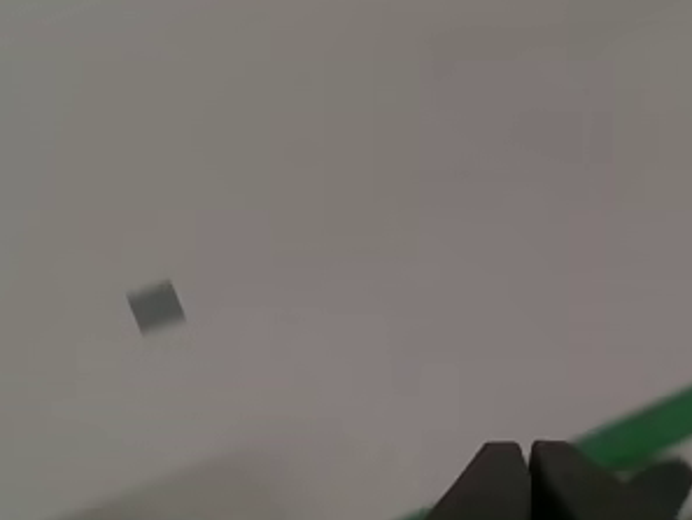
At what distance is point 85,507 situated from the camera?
1.402 feet

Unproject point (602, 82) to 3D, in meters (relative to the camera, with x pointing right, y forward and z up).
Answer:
(0.161, 0.566, 0.110)

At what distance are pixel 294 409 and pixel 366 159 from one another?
15.5cm

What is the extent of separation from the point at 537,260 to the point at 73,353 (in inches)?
9.76

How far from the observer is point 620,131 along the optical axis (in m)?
0.548

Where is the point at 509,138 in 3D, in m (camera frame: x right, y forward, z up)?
(0.097, 0.540, 0.071)

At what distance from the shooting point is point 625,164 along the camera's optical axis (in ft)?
1.760

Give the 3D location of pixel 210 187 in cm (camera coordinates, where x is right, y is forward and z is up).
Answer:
(-7.3, 51.1, 3.9)

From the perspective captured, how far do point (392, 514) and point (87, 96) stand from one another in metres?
0.291

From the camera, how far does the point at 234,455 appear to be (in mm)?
440

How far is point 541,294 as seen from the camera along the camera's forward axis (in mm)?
489

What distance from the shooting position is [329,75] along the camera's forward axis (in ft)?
1.818

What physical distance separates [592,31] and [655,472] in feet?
0.980

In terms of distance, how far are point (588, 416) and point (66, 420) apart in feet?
0.849

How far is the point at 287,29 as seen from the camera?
22.40 inches

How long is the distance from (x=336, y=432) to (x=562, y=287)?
14.9 cm

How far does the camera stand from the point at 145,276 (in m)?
0.482

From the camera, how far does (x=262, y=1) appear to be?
1.895 feet
